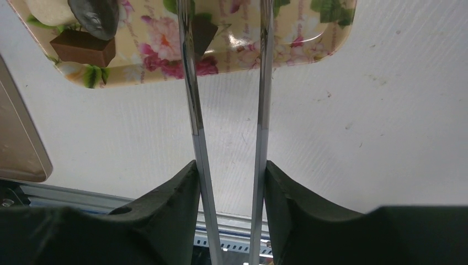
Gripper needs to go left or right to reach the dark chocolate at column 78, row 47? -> Left
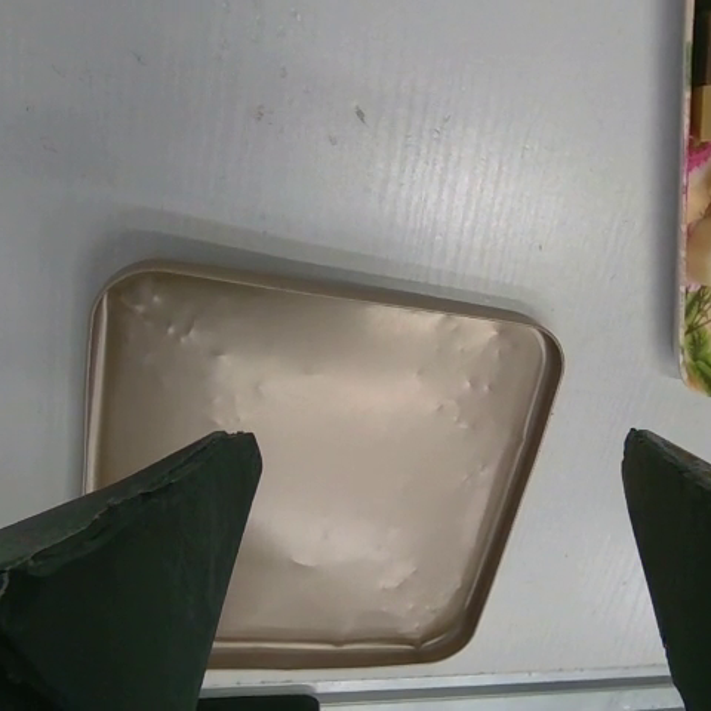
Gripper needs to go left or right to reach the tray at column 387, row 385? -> Left
